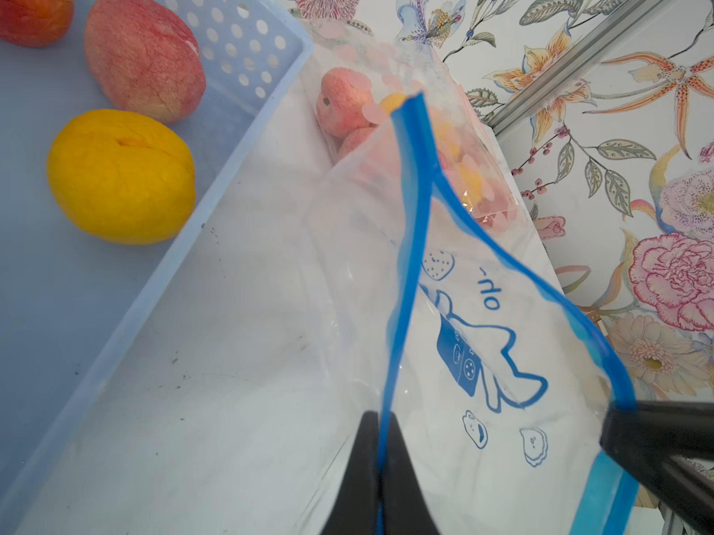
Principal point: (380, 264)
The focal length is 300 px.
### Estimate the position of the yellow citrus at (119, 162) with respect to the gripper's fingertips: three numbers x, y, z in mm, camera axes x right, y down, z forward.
(-123, -94, 47)

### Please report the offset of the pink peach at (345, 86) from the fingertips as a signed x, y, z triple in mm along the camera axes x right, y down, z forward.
(-32, -207, 191)

